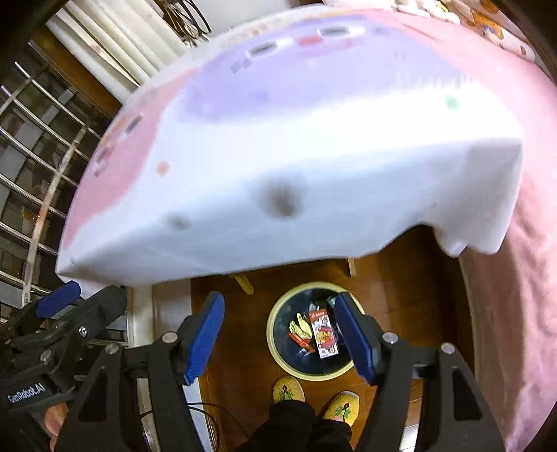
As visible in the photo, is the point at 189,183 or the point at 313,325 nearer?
the point at 189,183

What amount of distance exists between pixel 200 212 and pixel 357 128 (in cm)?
11.5

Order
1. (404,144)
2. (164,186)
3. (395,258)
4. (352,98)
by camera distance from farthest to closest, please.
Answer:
(395,258) > (164,186) > (352,98) > (404,144)

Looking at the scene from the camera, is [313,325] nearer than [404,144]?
No

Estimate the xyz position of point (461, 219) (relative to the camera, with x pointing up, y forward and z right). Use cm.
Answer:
(1.8, 15.0, 17.8)

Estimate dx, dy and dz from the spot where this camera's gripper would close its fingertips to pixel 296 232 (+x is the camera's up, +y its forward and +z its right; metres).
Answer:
(0.041, 0.017, 0.011)

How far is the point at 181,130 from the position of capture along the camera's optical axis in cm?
18.5

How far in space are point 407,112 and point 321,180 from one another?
0.084m

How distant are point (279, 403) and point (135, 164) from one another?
74.1cm

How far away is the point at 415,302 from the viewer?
0.597 metres

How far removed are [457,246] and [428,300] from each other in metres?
0.532

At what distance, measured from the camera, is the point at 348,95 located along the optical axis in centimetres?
12.7

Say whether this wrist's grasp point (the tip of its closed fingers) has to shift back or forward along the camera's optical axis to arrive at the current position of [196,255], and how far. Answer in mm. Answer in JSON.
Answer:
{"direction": "forward", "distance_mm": 38}

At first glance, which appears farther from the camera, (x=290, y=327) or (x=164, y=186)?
(x=290, y=327)

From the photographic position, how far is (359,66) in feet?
0.452

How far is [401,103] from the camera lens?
0.111 m

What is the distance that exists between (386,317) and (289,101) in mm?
698

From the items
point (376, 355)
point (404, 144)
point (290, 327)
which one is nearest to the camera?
point (376, 355)

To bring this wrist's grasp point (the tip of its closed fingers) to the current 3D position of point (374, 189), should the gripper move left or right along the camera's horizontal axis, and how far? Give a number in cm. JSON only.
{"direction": "right", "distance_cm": 5.4}

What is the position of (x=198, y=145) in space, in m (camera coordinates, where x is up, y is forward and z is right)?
(0.081, 0.162, -0.070)

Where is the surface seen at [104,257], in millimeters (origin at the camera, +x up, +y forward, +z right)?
(-20, 170, -186)

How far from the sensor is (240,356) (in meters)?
0.728

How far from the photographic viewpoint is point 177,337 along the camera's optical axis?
7.6 centimetres

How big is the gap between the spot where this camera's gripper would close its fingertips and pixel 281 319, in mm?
434

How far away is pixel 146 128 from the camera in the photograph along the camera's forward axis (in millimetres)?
237

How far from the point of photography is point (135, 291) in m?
0.567

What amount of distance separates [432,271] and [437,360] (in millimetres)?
731
